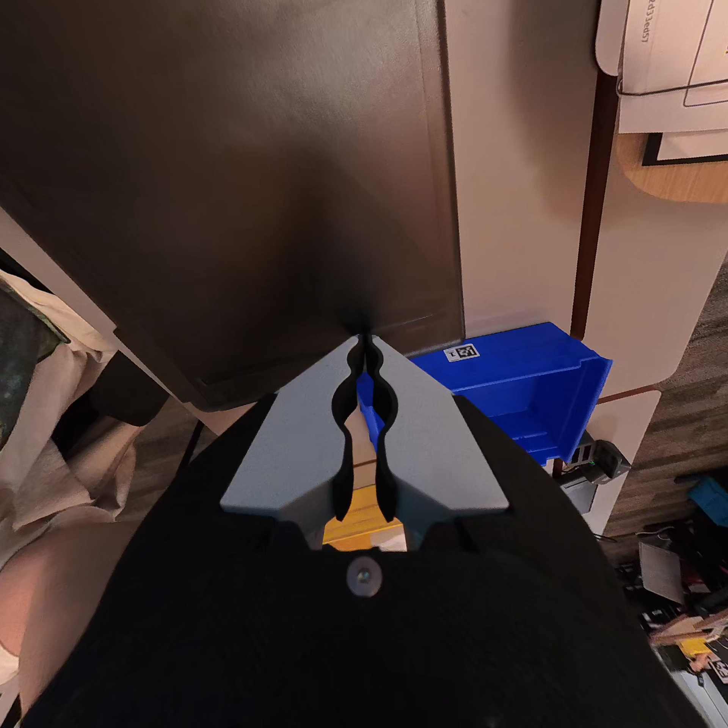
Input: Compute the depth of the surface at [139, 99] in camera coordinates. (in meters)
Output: roughly 0.092 meters
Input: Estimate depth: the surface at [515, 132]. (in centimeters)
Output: roughly 28.2 centimeters
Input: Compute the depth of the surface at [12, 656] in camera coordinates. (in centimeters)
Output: roughly 31.0 centimeters
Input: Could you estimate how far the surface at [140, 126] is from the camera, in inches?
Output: roughly 3.8 inches
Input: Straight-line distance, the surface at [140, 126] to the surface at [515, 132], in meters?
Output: roughly 0.312 meters
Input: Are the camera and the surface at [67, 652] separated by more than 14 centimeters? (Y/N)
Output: Y
